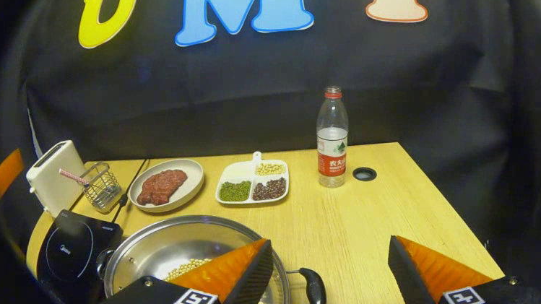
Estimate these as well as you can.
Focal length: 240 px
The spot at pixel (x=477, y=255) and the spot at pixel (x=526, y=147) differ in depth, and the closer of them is the spot at pixel (x=477, y=255).
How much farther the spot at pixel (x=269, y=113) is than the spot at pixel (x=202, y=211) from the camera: 0.126 m.
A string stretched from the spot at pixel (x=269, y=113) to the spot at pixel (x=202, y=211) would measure 0.315 m.
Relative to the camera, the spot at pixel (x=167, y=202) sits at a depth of 0.486 m.
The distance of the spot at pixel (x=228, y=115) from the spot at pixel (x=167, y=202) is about 0.289 m.
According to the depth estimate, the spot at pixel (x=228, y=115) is 0.602 m from the camera.
